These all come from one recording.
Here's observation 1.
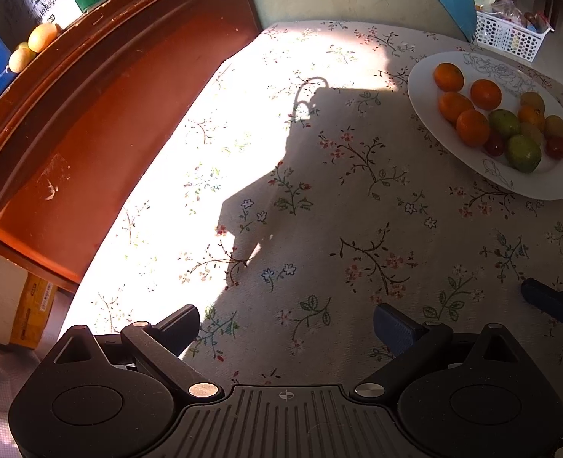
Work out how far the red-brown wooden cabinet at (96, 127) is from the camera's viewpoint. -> 8.3 inches.
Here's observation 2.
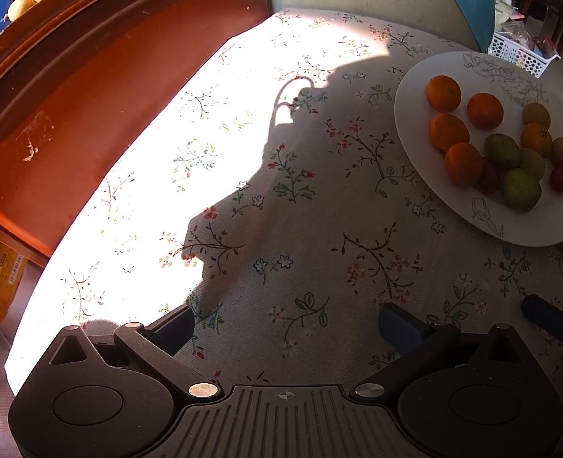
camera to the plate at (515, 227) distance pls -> 6.2 inches.
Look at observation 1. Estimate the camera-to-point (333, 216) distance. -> 7.9 inches.
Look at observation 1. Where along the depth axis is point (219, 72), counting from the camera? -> 12.7 inches.
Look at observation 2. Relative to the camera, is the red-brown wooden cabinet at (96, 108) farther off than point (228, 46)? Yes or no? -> No.
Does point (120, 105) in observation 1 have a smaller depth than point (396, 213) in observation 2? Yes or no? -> No.
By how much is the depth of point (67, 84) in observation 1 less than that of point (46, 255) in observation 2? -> 1.3 inches.
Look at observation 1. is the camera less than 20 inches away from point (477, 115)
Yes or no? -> Yes.
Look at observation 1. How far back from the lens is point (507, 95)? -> 8.2 inches.
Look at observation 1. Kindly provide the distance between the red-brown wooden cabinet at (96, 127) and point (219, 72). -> 7.1 inches.
